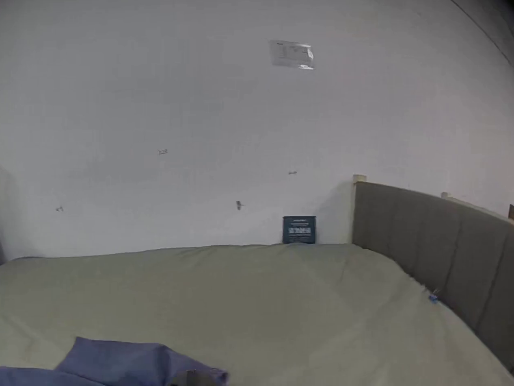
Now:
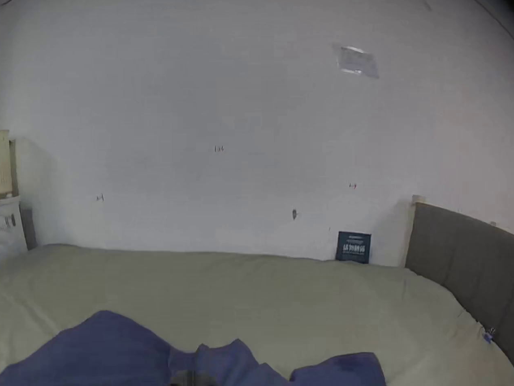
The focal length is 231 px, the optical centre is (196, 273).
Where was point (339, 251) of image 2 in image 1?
[285, 235]
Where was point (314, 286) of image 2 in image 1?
[257, 269]
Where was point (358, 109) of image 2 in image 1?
[294, 101]
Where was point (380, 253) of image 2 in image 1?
[326, 232]
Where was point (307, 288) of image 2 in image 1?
[250, 271]
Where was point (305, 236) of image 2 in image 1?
[252, 225]
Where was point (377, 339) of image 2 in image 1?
[311, 309]
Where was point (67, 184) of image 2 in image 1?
[27, 199]
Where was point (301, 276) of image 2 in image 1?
[246, 261]
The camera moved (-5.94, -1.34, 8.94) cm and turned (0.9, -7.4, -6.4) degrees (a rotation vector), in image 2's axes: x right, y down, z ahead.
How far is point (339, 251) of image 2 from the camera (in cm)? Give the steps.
In image 1: (285, 235)
Lens distortion: too large to triangulate
Depth ≈ 93.7 cm
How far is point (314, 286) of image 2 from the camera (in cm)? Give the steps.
In image 1: (257, 269)
Lens distortion: too large to triangulate
Depth ≈ 66.4 cm
